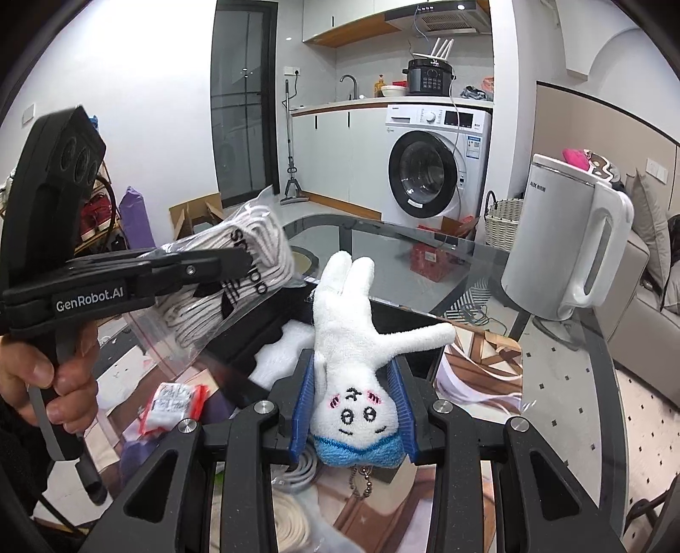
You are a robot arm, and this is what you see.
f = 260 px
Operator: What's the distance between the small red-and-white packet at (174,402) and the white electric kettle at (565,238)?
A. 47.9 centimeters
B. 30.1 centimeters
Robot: A. 47.9 centimeters
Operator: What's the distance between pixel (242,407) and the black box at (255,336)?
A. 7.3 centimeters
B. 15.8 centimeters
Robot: A. 7.3 centimeters
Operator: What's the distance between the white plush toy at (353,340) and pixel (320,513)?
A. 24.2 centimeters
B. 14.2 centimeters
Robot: B. 14.2 centimeters
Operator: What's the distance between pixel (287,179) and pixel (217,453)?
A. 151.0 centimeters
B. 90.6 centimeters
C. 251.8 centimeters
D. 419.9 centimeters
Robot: C. 251.8 centimeters
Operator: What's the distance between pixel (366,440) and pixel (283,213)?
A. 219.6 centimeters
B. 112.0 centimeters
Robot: A. 219.6 centimeters
